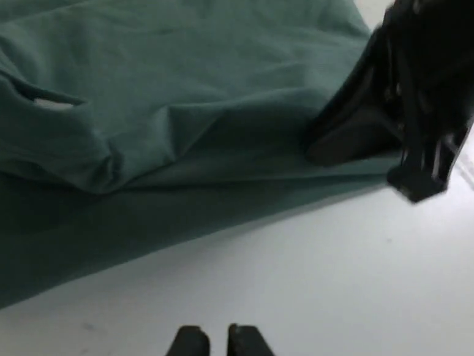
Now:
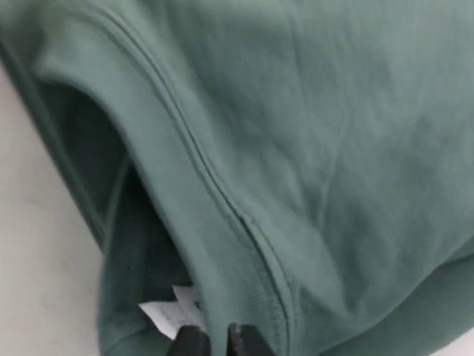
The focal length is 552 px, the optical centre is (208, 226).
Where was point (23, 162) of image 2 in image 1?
out of view
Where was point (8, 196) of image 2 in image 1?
out of view
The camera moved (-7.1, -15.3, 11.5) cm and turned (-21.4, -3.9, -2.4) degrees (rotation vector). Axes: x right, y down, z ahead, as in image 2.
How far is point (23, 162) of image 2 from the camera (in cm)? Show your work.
In image 1: out of view, so can't triangulate
Estimated depth ≈ 19.0 cm
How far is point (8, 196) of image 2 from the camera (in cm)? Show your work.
In image 1: out of view, so can't triangulate
Estimated depth ≈ 18.8 cm
